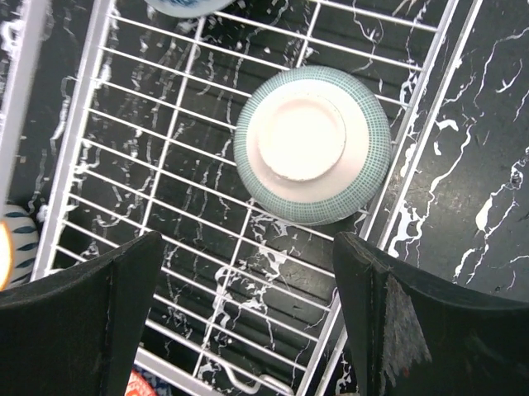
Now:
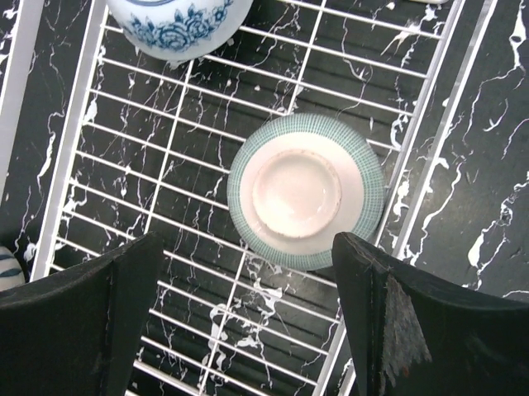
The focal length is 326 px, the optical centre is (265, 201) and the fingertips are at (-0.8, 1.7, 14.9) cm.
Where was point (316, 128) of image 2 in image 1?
[322, 76]
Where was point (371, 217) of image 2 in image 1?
[376, 166]
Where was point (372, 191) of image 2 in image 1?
[377, 140]
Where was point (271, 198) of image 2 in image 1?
[276, 141]
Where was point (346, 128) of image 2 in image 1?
[353, 78]
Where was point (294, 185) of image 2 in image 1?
[299, 128]
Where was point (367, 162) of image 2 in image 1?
[373, 110]
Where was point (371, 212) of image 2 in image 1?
[376, 161]
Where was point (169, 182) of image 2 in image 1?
[179, 141]
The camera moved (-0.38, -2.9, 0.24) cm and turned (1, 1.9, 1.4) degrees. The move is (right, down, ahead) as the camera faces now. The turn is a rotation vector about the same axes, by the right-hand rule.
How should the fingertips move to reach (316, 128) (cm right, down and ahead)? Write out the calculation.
Match in image 1: (322, 76)
Lens distortion: small
With the camera's turn undone = (322, 76) rotated by (-1, -1.9, -1.4) degrees = (308, 82)
Disparity in y = 82 − 128 = -46 px
Pixels from centre = 82 − 201 = -119 px
Depth = (focal length × move down − pixels from centre × move ahead) / disparity = (326 × (-2.9) − (-119) × 0.24) / (-46) = (-945.4 − (-28.56)) / (-46) = -916.84 / (-46) = 19.9 cm
Right of the camera = (x − centre x) × depth / focal length = (316 − 265) × 19.9 / 326 = 3.1 cm
Down from the camera = (y − centre y) × depth / focal length = (128 − 201) × 19.9 / 326 = -4.5 cm
From the fingertips = (right, down, depth) − fingertips = (3.1, -4.5, 19.9) − (-0.8, 1.7, 14.9) = (3.9, -6.2, 5.0) cm
If I closed now, would that point be between the fingertips? no
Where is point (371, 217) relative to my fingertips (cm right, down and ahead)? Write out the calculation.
Match in image 1: (376, 166)
Lens distortion: small
With the camera's turn undone = (376, 166) rotated by (-1, -1.9, -1.4) degrees = (363, 170)
Disparity in y = 170 − 217 = -47 px
Pixels from centre = 170 − 201 = -31 px
Depth = (focal length × move down − pixels from centre × move ahead) / disparity = (326 × (-2.9) − (-31) × 0.24) / (-47) = (-945.4 − (-7.44)) / (-47) = -937.96 / (-47) = 20.0 cm
Right of the camera = (x − centre x) × depth / focal length = (371 − 265) × 20.0 / 326 = 6.5 cm
Down from the camera = (y − centre y) × depth / focal length = (217 − 201) × 20.0 / 326 = 1.0 cm
From the fingertips = (right, down, depth) − fingertips = (6.5, 1.0, 20.0) − (-0.8, 1.7, 14.9) = (7.3, -0.7, 5.1) cm
If I closed now, would that point be between the fingertips? no
